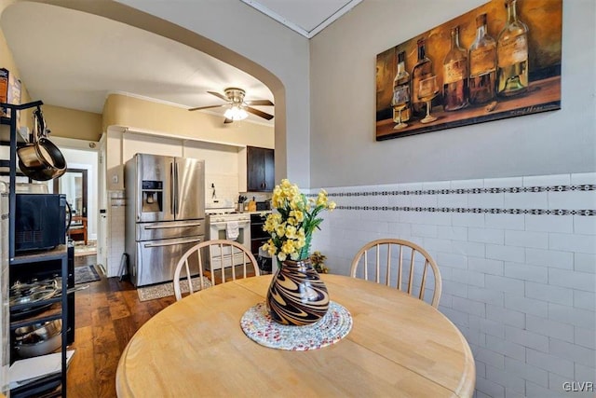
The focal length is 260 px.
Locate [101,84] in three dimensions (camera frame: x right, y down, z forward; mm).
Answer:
(-2512, -1461, 3293)

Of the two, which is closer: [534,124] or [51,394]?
[534,124]

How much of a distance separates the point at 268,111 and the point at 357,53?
106 inches

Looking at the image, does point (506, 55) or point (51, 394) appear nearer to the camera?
point (506, 55)

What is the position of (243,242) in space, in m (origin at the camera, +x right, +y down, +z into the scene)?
(-0.92, 0.74, 4.35)

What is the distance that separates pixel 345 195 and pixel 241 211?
301cm

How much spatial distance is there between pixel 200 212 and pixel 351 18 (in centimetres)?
306

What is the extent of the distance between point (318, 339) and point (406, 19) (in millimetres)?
1933

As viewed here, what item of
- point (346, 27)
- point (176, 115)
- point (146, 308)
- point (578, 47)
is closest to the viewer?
point (578, 47)

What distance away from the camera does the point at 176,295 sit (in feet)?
3.85

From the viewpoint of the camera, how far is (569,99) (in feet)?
3.70

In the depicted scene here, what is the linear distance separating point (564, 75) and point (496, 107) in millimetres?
254

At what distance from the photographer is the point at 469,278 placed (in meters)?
1.41

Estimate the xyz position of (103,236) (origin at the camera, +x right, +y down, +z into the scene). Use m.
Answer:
(-3.00, 0.58, 3.99)

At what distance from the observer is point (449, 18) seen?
4.86 ft

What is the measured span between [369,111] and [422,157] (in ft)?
1.76

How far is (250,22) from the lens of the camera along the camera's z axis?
1932mm

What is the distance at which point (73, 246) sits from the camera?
2078mm

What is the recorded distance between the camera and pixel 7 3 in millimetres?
1258

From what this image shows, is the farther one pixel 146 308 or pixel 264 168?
pixel 264 168

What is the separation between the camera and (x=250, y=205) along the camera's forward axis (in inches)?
190

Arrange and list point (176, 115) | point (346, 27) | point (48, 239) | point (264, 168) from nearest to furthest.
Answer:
point (48, 239) → point (346, 27) → point (176, 115) → point (264, 168)

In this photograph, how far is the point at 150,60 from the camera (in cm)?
275
